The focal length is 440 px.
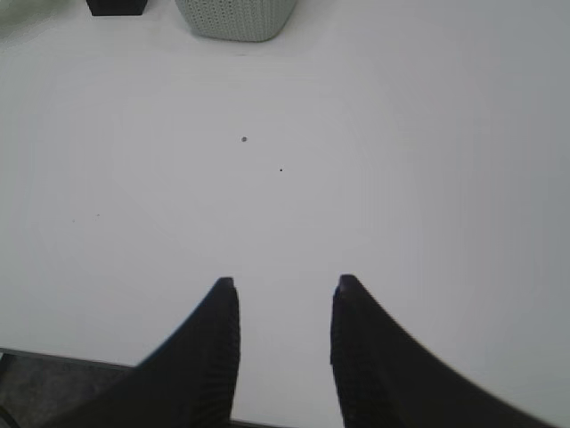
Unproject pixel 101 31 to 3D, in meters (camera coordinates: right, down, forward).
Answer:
(-0.243, -0.217, 0.580)

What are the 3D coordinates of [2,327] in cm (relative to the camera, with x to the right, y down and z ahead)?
(-22.3, 10.3, 34.5)

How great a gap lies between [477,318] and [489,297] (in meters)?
0.021

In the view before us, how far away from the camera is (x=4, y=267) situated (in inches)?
14.85

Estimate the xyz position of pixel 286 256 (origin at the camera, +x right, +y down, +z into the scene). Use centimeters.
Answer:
(0.0, 5.0, 36.8)

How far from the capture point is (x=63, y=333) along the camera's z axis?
13.38 inches

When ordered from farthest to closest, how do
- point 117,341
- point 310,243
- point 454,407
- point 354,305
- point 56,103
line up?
point 56,103, point 310,243, point 117,341, point 354,305, point 454,407

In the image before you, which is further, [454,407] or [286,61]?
[286,61]

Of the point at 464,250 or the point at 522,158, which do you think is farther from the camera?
the point at 522,158

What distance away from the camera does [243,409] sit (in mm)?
300

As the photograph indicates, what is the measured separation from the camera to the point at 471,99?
46.5 centimetres

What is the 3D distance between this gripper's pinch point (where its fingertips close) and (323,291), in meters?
0.234

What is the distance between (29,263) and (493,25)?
56.5cm

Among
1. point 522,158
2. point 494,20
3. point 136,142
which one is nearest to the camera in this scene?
point 522,158

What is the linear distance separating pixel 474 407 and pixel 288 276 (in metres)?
0.297

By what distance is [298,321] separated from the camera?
334mm

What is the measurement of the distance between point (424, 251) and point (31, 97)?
461mm

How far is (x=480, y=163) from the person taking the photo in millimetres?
413

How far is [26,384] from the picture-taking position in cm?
115.1

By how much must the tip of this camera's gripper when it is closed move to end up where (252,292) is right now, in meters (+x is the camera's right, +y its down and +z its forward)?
(-0.026, 0.051, 0.229)

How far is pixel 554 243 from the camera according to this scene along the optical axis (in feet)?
1.177

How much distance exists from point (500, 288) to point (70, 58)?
1.768 ft

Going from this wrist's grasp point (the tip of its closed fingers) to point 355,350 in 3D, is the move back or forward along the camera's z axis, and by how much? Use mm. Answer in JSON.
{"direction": "back", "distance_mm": 32}

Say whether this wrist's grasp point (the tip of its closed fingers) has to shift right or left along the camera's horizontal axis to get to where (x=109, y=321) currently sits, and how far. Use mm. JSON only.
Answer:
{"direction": "left", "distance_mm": 137}

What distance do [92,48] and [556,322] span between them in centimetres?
57.5

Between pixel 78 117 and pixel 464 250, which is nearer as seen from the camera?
pixel 464 250

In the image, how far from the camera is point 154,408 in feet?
0.209
